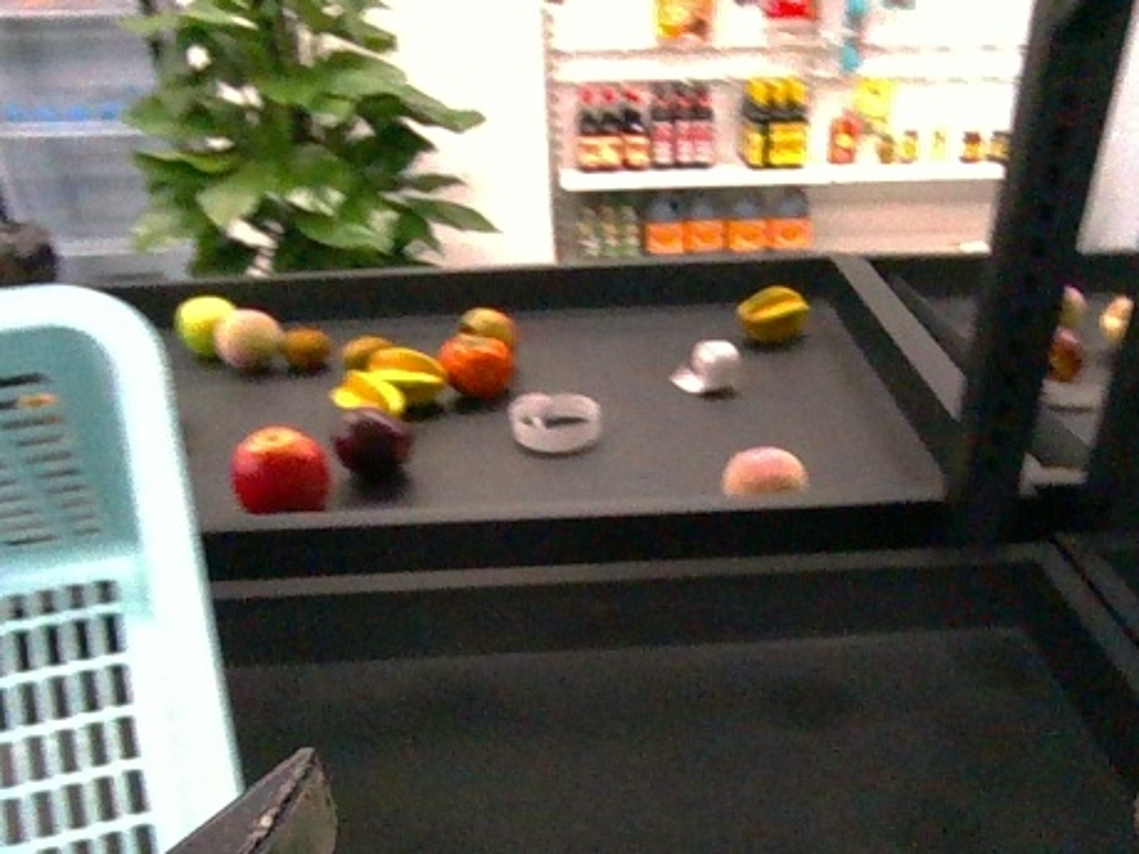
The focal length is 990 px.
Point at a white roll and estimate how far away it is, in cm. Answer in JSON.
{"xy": [554, 423], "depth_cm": 114.8}
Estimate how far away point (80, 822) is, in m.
0.466
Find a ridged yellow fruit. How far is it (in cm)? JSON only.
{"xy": [775, 314], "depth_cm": 133.5}
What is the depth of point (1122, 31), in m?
0.630
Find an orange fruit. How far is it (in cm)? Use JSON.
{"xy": [475, 363], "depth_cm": 121.3}
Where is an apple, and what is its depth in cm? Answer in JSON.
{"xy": [279, 467], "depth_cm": 98.3}
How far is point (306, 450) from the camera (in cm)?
100.5
